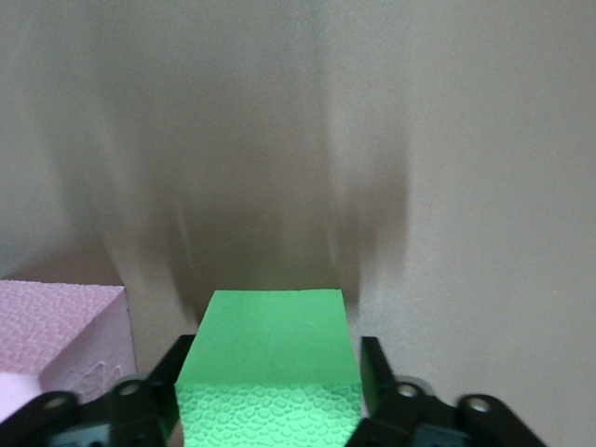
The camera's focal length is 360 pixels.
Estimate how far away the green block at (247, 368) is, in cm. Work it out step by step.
True span ≈ 5.8 cm
Opposite edges: (182, 368), (357, 368)
Apparent span = 357 - 182 = 175 px
Distance from the camera = focal length × true span / apparent span = 360 × 5.8 / 175 = 11.9 cm
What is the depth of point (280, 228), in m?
0.159
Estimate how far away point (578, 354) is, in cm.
17.9
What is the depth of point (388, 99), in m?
0.142
